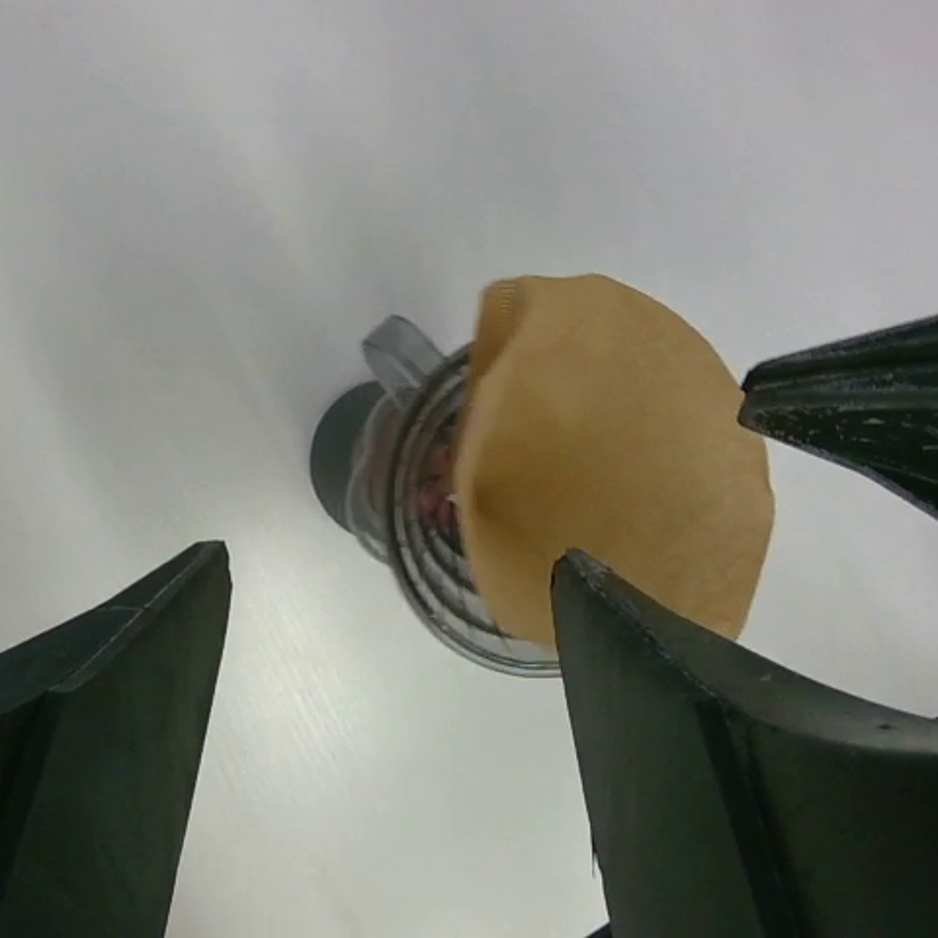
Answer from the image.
**Want to know: the filter @ [616, 460] or the dripper @ [421, 518], nearer the gripper tips?**
dripper

